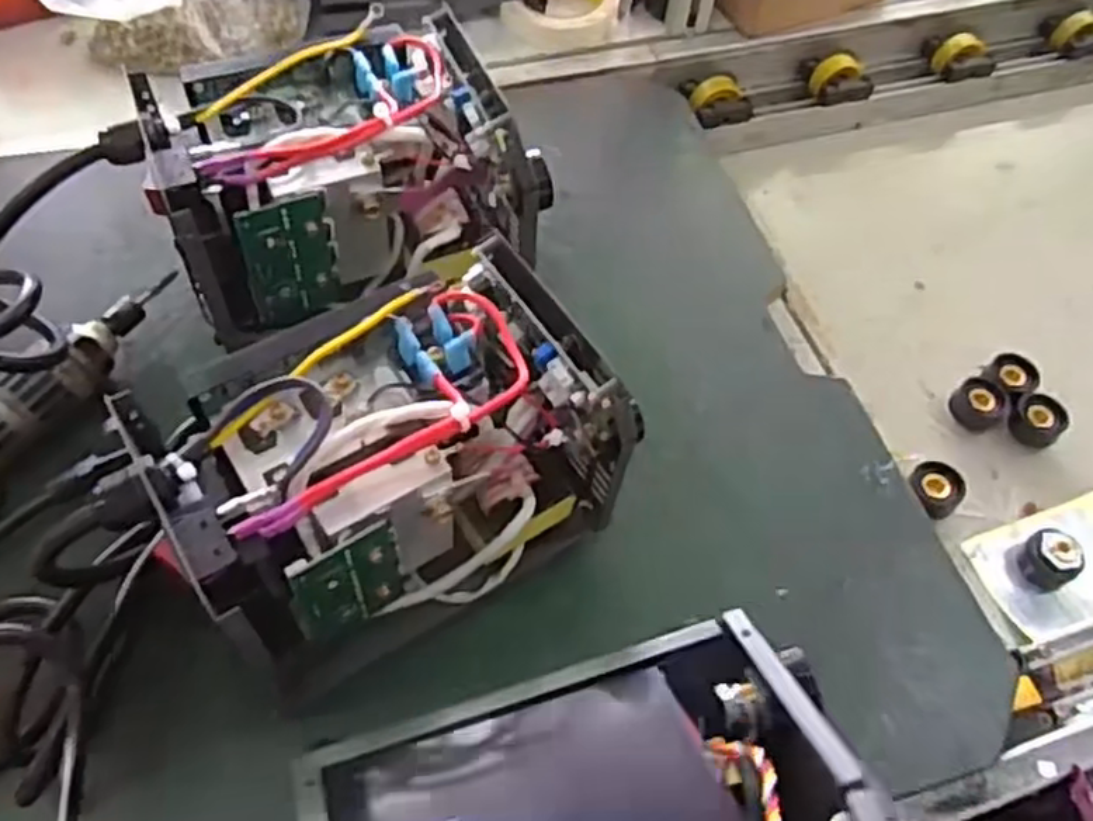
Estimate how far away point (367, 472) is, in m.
0.401
